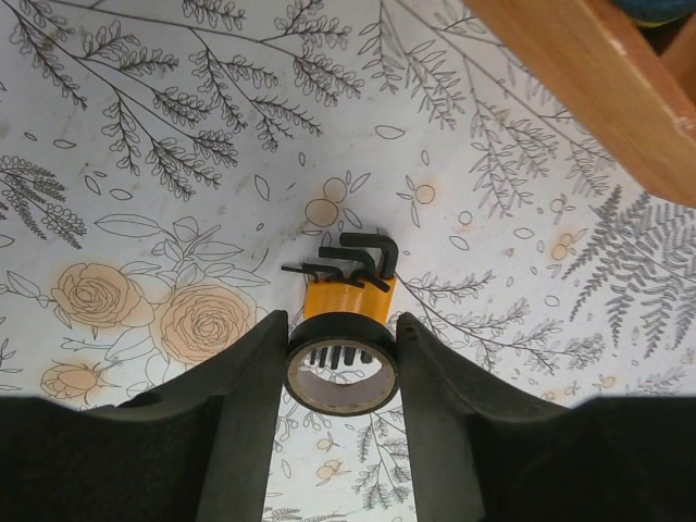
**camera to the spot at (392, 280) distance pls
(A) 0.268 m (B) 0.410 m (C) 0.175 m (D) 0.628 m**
(C)

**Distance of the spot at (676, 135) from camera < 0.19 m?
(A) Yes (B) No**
(A)

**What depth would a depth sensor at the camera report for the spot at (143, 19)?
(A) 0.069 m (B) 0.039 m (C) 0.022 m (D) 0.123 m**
(D)

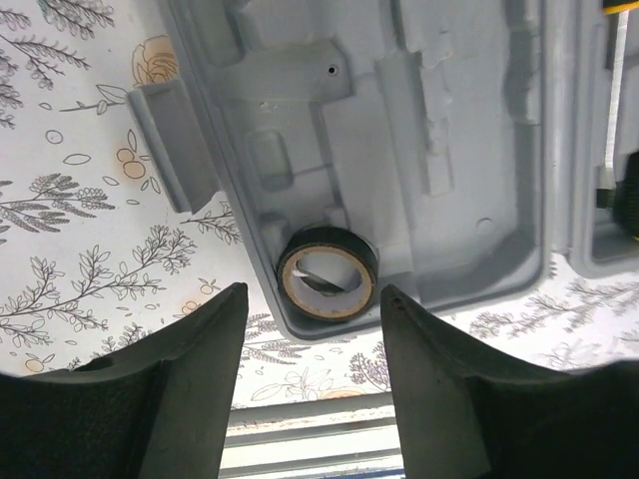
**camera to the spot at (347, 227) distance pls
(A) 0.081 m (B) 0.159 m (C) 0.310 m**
(B)

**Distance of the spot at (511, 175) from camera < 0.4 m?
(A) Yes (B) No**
(A)

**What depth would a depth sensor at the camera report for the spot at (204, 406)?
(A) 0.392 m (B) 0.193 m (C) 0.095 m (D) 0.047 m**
(C)

